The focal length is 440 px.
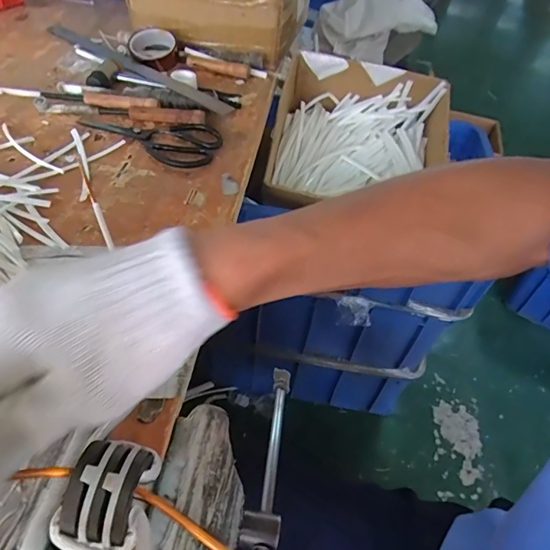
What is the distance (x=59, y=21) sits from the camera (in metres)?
1.040

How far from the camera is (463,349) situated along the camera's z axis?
4.964 feet

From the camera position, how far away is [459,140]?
3.511 ft

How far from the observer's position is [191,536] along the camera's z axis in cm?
22.7

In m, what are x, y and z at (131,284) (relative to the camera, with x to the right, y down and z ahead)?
(-0.061, 0.004, 0.186)

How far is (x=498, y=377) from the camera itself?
1.461 metres

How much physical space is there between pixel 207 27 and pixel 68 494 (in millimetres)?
974

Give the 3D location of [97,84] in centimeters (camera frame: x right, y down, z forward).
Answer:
(-31.6, -34.0, 77.7)

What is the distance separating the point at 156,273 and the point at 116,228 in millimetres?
400

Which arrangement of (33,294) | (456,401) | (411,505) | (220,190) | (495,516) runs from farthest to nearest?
1. (456,401)
2. (220,190)
3. (411,505)
4. (495,516)
5. (33,294)

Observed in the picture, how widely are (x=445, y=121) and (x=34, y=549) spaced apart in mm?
988

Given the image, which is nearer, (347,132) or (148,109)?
(148,109)

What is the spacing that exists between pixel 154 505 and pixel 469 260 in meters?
0.221

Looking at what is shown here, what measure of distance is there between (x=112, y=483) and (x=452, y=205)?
0.227 meters

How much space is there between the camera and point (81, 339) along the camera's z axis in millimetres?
180

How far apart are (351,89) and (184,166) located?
0.563 m

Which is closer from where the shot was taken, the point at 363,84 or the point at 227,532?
the point at 227,532

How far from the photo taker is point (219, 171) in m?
0.658

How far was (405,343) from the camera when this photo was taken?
1057mm

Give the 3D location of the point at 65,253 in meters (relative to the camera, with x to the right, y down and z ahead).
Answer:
(-0.249, -0.025, 0.518)

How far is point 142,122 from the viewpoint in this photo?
0.748 meters

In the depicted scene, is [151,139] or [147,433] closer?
[147,433]

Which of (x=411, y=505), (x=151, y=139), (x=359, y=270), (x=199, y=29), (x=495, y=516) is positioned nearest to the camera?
(x=359, y=270)
